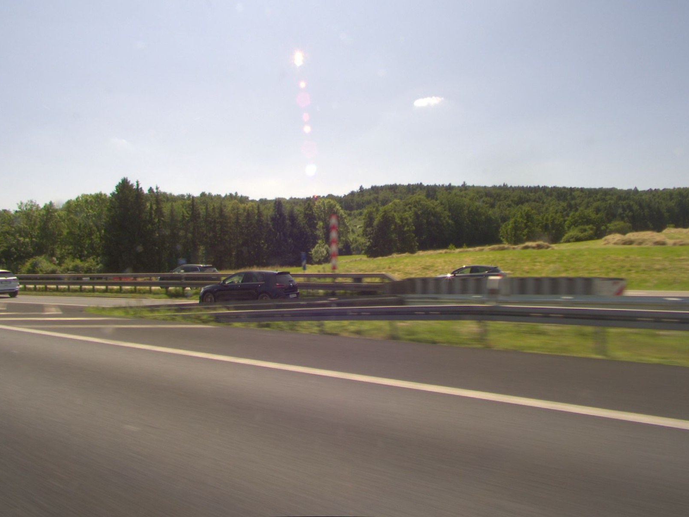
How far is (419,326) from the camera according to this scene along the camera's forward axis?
10066 mm

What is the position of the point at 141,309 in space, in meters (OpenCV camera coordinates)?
(-7.03, 1.68, 14.19)

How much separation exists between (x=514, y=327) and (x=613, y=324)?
2491 mm

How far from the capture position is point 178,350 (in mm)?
7749

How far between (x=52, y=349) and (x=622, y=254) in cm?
3546

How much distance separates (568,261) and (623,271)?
11.6 feet

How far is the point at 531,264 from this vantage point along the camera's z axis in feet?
108

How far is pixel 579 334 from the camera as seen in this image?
9.30 metres

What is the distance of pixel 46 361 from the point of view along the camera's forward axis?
6747mm

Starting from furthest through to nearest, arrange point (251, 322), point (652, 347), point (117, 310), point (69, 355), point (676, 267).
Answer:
point (676, 267), point (117, 310), point (251, 322), point (652, 347), point (69, 355)

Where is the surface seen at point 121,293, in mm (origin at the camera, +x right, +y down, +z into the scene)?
(-12829, 1935, 23543)

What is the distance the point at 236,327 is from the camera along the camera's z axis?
11.2 meters

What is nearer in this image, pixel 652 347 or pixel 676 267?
pixel 652 347

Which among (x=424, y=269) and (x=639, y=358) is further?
(x=424, y=269)

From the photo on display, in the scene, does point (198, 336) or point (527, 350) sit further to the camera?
point (198, 336)

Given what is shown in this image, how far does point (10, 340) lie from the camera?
28.5 ft

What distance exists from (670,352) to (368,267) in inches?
1190

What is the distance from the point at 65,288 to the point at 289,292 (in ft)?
70.4

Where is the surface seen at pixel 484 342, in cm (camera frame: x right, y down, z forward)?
(282, 164, 870)

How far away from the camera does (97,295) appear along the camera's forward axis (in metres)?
23.5

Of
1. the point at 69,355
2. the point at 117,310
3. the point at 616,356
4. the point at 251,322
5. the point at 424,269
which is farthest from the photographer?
the point at 424,269

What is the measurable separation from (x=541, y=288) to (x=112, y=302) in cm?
1827

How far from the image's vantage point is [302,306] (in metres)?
13.0
